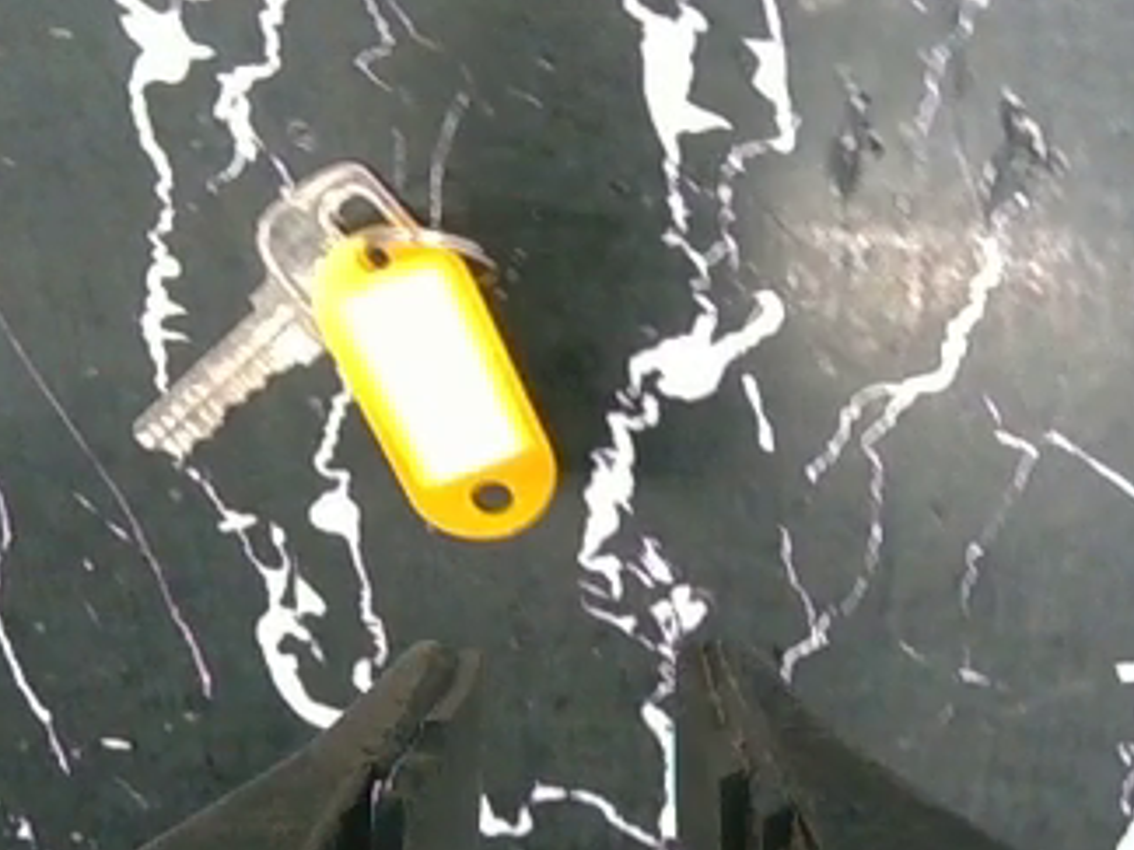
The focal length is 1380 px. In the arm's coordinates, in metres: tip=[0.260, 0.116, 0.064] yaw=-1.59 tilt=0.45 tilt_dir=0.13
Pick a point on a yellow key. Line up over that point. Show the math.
Yellow key: at (407, 330)
Spot straight below the gripper: (569, 445)
Offset right in the picture ≈ -0.021 m
Offset up in the picture ≈ 0.019 m
Picture right, in the arm's axes = (cos(yaw), sin(yaw)) = (cos(-1.59), sin(-1.59)) = (-0.019, -1.000)
Picture up, in the arm's axes = (-sin(yaw), cos(yaw)) = (1.000, -0.019)
Move = offset right × picture right + offset up × picture up = -0.021 × (-0.019, -1.000) + 0.019 × (1.000, -0.019) = (0.019, 0.021) m
New position = tip + move = (0.260, 0.116) + (0.019, 0.021) = (0.279, 0.137) m
Length of the move = √(0.019² + 0.021²) = 0.028 m
Already lined up (within 0.02 m)? 0.028 ≥ 0.02, so no
